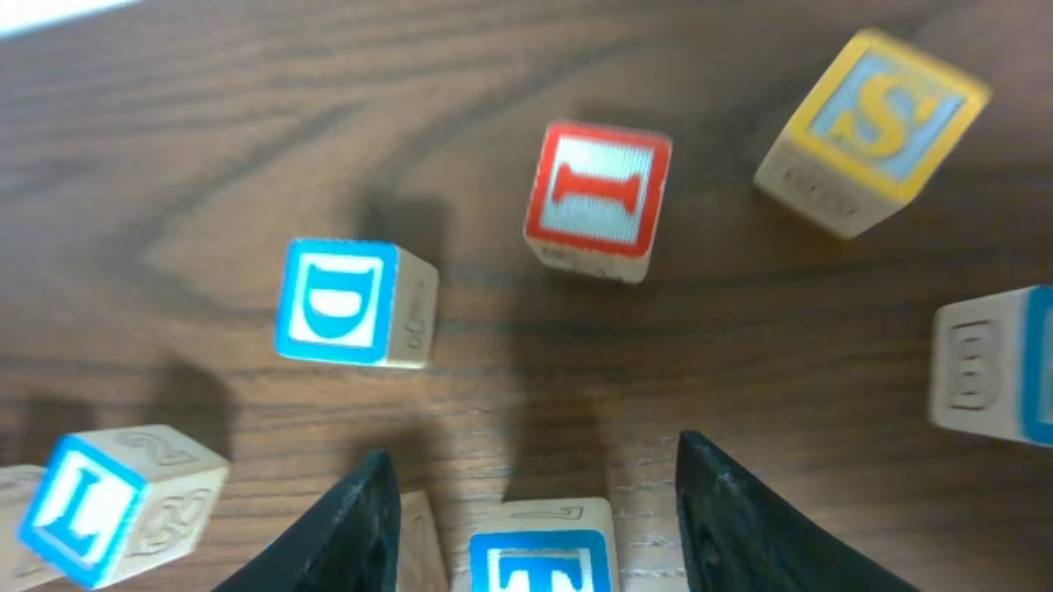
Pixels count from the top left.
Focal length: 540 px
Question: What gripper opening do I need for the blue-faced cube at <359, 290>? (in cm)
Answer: 4.0 centimeters

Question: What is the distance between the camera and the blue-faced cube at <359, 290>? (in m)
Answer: 0.131 meters

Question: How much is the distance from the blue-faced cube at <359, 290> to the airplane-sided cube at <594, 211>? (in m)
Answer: 0.060 meters

